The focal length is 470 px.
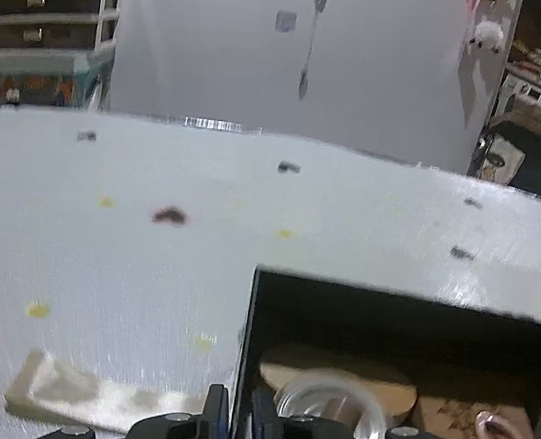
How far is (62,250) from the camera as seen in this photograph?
33.4cm

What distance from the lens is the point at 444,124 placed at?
4.456 feet

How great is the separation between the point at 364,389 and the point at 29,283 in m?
0.229

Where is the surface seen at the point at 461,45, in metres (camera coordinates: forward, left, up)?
(1.244, -0.562, 0.528)

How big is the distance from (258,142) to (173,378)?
42.5 centimetres

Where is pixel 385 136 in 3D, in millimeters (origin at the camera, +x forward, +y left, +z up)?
(1376, -344, 255)

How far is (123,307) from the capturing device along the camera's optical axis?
0.291 m

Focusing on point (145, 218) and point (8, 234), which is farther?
point (145, 218)

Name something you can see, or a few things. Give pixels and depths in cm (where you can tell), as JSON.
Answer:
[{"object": "pale flat packet", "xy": [91, 394], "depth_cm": 22.0}, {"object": "box", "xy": [242, 394]}]

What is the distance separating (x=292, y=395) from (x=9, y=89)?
109.4 cm

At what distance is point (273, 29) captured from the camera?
1.255 metres

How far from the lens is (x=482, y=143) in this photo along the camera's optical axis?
53.99 inches

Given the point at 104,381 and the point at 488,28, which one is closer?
the point at 104,381

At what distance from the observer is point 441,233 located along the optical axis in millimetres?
486

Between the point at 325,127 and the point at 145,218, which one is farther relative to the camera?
the point at 325,127

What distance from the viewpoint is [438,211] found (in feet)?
1.769

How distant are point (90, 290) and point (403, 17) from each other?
1224mm

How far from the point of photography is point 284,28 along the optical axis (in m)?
1.251
